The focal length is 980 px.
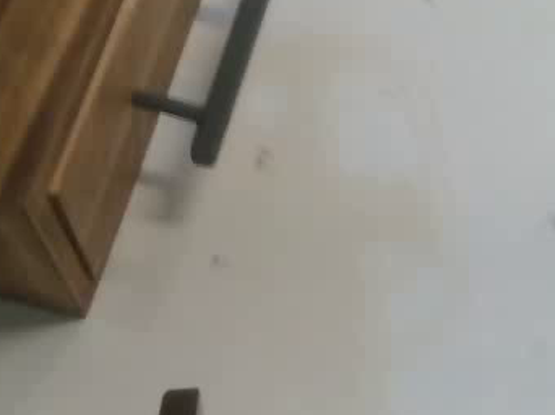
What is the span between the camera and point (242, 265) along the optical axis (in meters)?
0.573

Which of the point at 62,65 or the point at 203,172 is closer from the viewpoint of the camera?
the point at 62,65

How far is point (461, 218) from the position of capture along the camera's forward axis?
0.588 m

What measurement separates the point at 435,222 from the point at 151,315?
0.176 meters

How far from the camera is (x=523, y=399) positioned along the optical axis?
1.764ft

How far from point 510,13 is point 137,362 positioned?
13.16 inches

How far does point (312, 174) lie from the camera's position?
60.2 cm

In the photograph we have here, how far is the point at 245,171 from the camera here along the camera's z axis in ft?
1.975

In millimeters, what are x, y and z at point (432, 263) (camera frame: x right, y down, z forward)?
(90, 33, 575)

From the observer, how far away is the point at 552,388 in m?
0.541

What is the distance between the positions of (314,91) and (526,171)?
14.0 centimetres

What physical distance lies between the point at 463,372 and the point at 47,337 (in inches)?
9.19

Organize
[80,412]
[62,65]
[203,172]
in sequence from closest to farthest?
[62,65] → [80,412] → [203,172]

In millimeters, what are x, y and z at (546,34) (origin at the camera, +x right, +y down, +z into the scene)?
(173, -111, 650)

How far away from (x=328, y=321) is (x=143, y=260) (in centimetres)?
11.4

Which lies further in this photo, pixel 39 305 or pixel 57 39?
pixel 39 305

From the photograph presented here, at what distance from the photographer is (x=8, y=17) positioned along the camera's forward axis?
1.574 feet

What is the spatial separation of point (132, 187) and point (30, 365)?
0.405 feet

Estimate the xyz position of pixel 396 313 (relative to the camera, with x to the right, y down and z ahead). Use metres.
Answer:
(0.068, 0.061, 0.560)

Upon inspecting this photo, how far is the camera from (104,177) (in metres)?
0.532

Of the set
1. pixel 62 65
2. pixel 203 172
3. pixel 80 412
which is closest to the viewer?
pixel 62 65

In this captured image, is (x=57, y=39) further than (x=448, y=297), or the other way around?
(x=448, y=297)

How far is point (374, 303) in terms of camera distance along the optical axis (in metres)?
0.563
